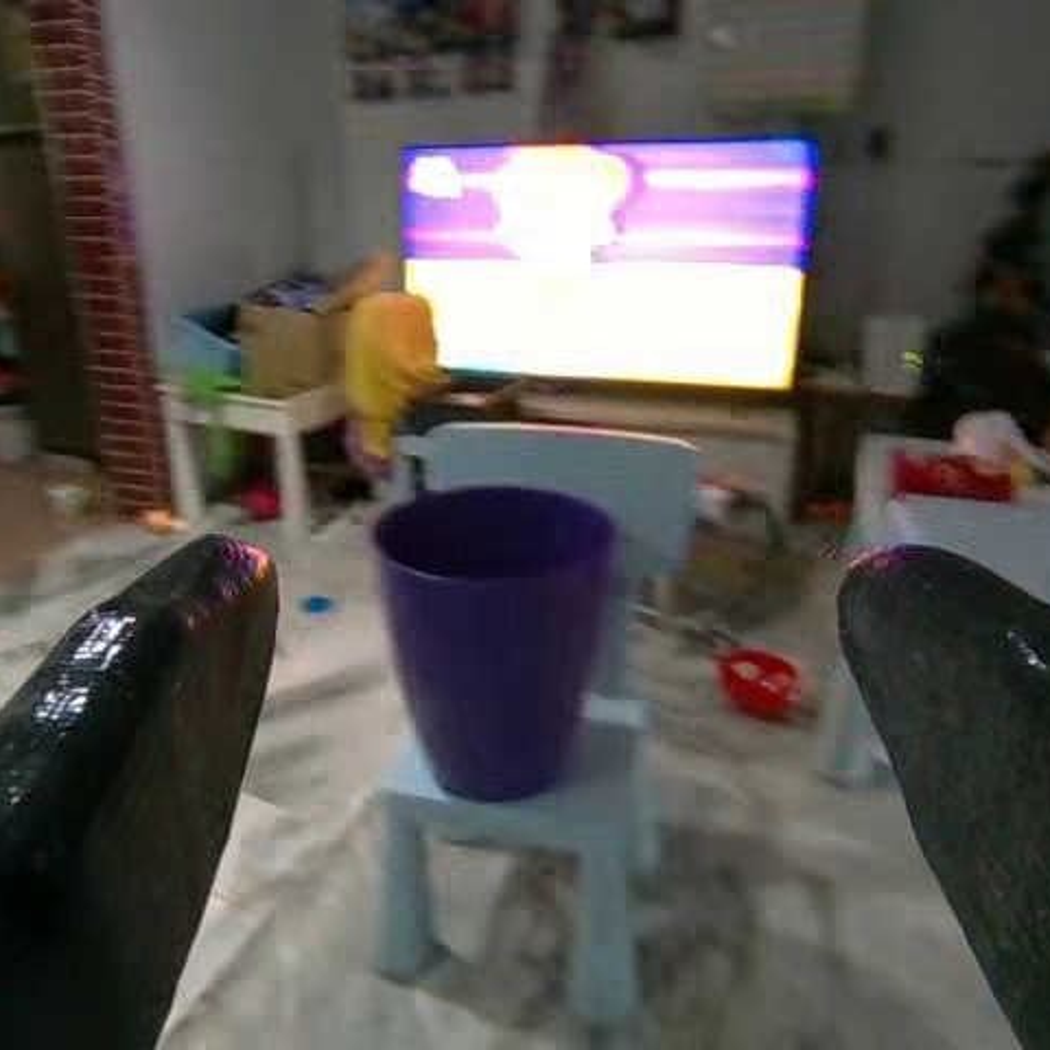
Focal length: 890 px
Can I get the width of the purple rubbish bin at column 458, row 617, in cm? 21.3 centimetres
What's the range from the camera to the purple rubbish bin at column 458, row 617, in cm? 87.6 centimetres
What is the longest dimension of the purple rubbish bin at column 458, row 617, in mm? 358 millimetres
